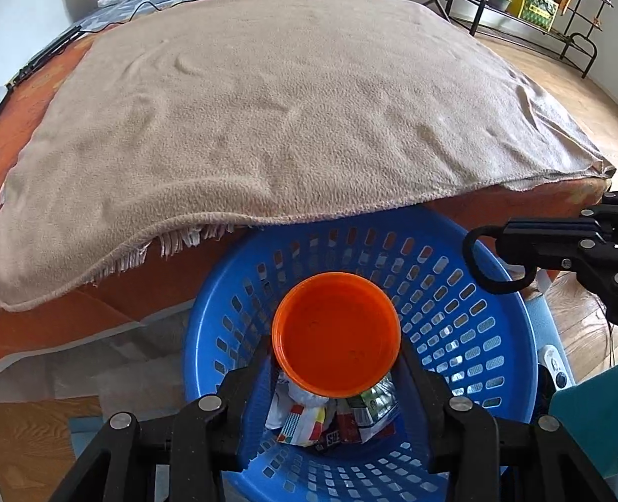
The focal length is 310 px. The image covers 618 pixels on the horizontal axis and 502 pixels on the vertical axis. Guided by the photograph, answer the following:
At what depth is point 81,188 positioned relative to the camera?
0.170m

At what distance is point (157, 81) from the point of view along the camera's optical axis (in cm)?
23.7

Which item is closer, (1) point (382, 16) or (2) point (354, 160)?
(2) point (354, 160)

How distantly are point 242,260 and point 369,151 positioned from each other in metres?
0.117

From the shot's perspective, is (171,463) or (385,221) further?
(385,221)

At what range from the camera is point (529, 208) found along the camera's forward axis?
251 millimetres

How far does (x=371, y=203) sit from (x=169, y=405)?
389mm

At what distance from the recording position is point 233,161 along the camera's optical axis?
181 mm

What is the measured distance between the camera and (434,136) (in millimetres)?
206

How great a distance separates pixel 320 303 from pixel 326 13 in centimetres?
44.5

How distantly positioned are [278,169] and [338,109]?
0.080 meters

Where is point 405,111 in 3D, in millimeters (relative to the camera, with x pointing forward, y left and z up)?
(221, -75, 113)

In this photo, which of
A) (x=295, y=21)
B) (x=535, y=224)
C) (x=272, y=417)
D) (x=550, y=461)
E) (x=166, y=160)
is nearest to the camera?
(x=550, y=461)

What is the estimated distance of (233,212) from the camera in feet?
0.534

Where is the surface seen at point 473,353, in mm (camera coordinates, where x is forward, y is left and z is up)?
(247, -152, -95)

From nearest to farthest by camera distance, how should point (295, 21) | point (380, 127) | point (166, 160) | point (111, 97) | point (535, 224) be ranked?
point (535, 224)
point (166, 160)
point (380, 127)
point (111, 97)
point (295, 21)

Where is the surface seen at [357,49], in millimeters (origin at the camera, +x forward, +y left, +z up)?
(280, -47, 219)

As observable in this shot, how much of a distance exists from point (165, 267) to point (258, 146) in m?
0.118

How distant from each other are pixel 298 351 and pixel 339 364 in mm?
15

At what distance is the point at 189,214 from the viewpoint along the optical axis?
0.520ft

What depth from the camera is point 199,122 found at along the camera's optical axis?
0.202 meters

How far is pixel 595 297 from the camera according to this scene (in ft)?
1.589

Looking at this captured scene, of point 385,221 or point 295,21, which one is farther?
point 295,21
